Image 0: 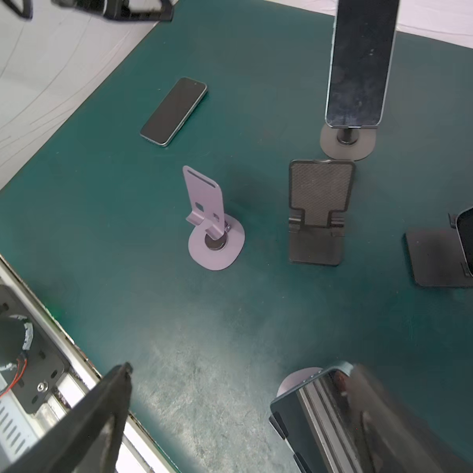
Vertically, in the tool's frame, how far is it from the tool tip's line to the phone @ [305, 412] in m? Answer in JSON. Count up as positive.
{"up_m": -0.129}
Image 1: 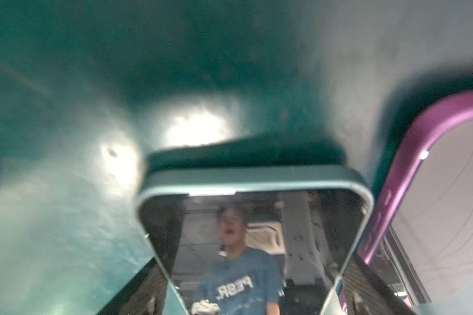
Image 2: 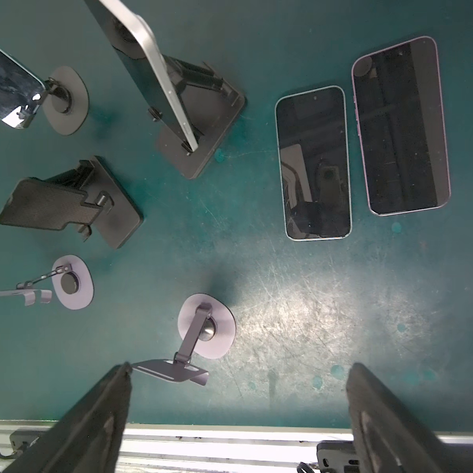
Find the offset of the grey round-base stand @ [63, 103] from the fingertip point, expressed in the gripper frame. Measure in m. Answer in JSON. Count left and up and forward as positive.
{"left_m": 0.243, "up_m": 0.067, "forward_m": 0.352}
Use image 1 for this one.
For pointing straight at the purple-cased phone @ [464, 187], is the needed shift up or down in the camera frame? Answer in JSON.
{"result": "up"}
